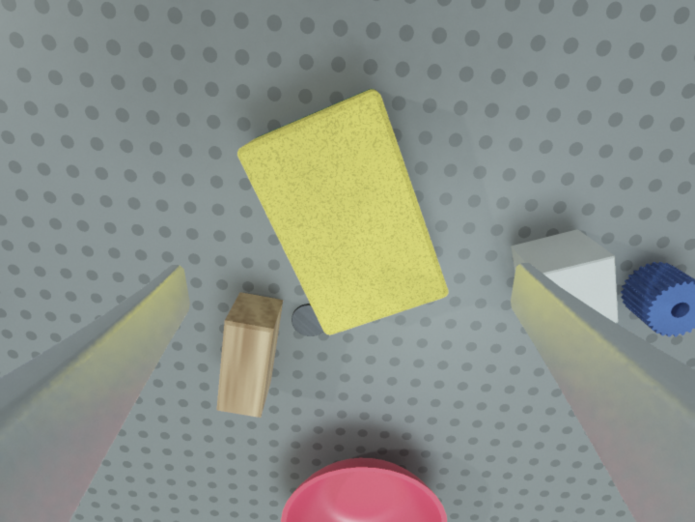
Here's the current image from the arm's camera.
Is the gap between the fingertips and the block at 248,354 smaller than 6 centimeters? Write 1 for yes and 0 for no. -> 0
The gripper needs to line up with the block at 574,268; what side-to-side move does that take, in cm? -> Right by 9.1 centimeters.
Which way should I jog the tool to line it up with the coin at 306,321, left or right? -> Left.
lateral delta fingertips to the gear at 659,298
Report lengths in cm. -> Right by 13.7 centimeters.
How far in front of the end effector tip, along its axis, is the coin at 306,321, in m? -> 0.077 meters.
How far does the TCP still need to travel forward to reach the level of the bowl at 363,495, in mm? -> 73 millimeters.
